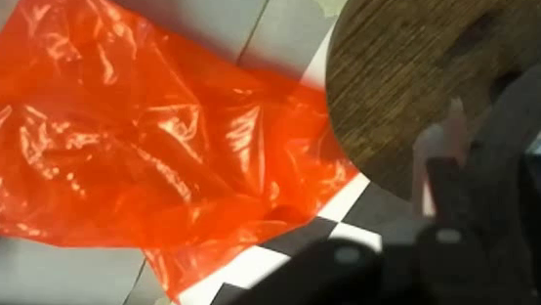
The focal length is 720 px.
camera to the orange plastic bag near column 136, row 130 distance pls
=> 34.2 centimeters
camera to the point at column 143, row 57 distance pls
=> 30.7 centimeters
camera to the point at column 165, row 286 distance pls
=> 41.5 centimeters
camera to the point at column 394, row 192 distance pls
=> 37.5 centimeters
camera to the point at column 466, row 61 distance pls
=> 31.7 centimeters
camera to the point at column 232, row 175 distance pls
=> 36.9 centimeters
